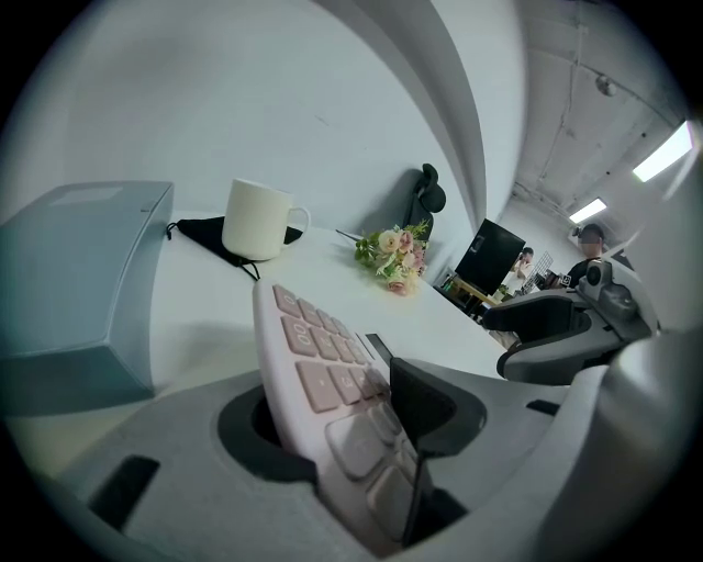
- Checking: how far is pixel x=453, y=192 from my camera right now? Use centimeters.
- 106.6 centimeters
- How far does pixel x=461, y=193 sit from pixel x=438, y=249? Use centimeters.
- 62.5 centimeters
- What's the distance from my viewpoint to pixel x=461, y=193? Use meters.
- 1.183 meters
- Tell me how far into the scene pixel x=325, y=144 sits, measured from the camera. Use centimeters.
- 38.0 centimeters
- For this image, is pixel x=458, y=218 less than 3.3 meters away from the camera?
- yep
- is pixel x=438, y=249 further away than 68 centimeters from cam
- yep
